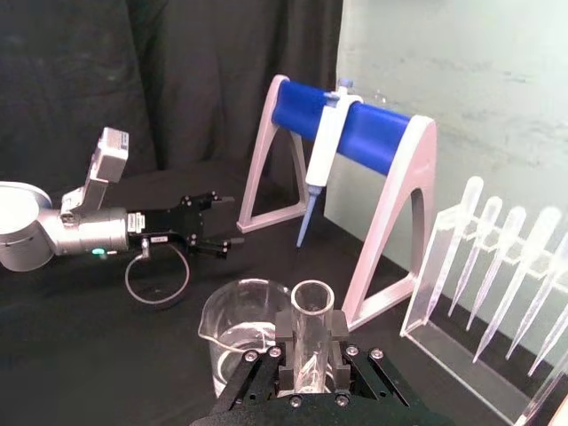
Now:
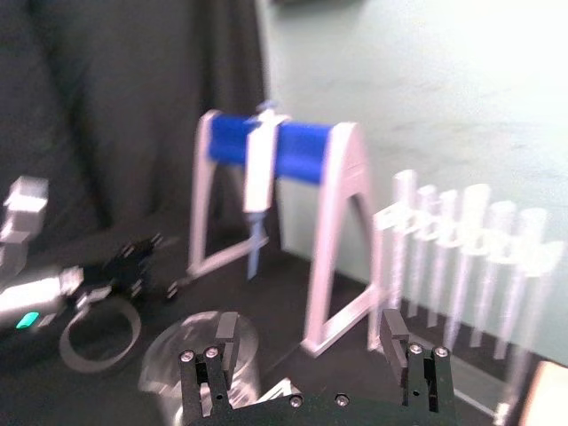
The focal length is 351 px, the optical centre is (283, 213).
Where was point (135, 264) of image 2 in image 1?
[194, 217]
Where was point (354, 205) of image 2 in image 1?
[412, 197]
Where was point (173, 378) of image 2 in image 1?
[222, 326]
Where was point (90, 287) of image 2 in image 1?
[151, 233]
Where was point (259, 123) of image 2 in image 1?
[331, 100]
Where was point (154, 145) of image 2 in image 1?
[217, 95]
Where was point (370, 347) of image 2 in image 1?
[402, 333]
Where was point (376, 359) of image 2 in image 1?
[405, 347]
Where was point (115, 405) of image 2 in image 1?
[165, 338]
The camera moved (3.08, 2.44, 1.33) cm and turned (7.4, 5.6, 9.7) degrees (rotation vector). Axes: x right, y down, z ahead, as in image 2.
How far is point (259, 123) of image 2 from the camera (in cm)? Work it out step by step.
Match in image 1: (331, 100)
Lens distortion: small
Corrected for the turn = (331, 100) rotated by (-7.4, -5.6, -9.7) degrees = (280, 145)
Parallax in y = 145 - 123 = 22 px
Pixels from centre = 145 - 213 = -68 px
Depth = (focal length * move down - pixels from centre * move ahead) / parallax = (351 * 2.44 - (-68) * 1.33) / 22 = (856.44 - (-90.44)) / 22 = 946.88 / 22 = 43.0 cm
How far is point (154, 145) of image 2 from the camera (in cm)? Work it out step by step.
Match in image 1: (217, 95)
Lens distortion: small
Corrected for the turn = (217, 95) rotated by (-7.4, -5.6, -9.7) degrees = (168, 157)
Parallax in x = 168 - 154 = 14 px
Pixels from centre = 168 - 283 = -115 px
Depth = (focal length * move right - pixels from centre * move ahead) / parallax = (351 * 3.08 - (-115) * 1.33) / 14 = (1081.08 - (-152.95)) / 14 = 1234.03 / 14 = 88.1 cm
